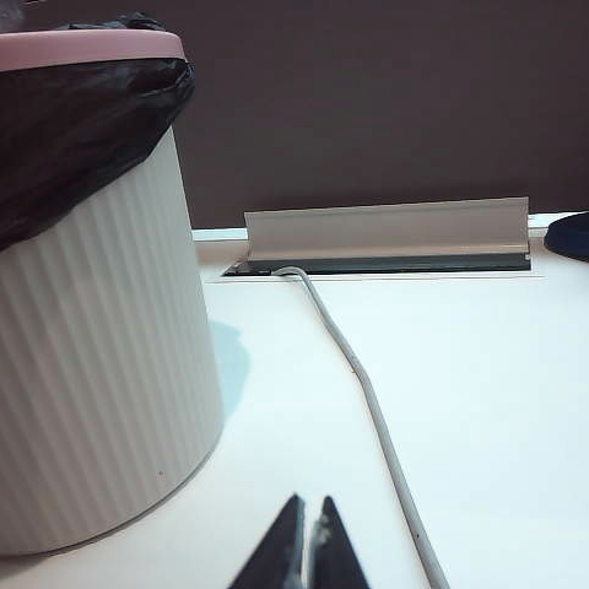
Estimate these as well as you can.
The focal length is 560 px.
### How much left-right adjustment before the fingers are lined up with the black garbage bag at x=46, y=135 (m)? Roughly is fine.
0.13 metres to the left.

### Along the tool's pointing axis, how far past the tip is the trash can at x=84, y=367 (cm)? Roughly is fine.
About 16 centimetres.

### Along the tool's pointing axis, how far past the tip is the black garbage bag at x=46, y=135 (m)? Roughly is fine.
About 0.18 metres.

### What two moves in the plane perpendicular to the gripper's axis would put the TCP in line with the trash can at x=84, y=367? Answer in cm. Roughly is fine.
14 centimetres to the left / 10 centimetres down.

